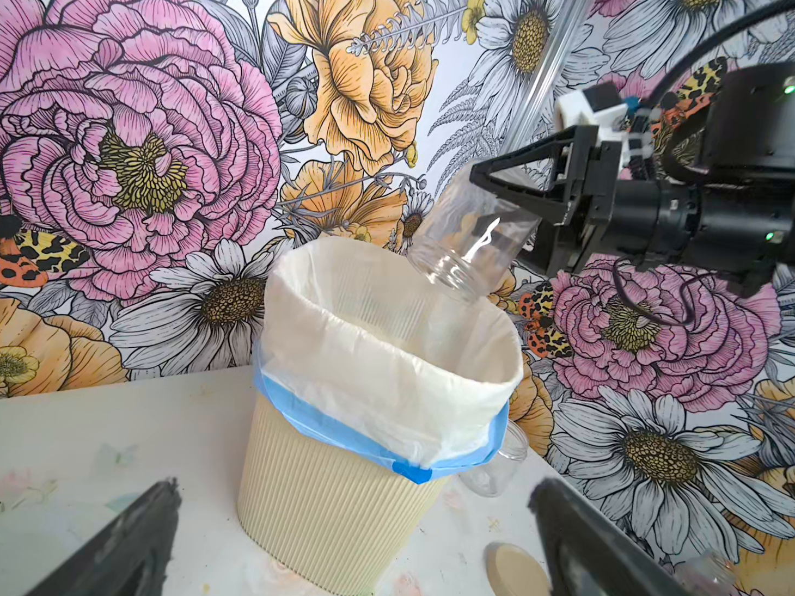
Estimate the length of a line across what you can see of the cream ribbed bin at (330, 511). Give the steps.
True size: about 18.4 cm
Opposite edges: (243, 469), (405, 544)
Size in the image = sqrt((405 - 243)^2 + (544 - 469)^2) = 179 px
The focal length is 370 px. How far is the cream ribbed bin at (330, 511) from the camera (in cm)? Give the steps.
Distance = focal length * true size / size in the image = 370 * 18.4 / 179 = 38.0 cm
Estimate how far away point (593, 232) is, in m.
0.27
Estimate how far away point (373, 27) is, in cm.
53.7
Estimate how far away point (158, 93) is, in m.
0.41
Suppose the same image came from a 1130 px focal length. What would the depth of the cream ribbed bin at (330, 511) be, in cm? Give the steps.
Distance = focal length * true size / size in the image = 1130 * 18.4 / 179 = 116.2 cm
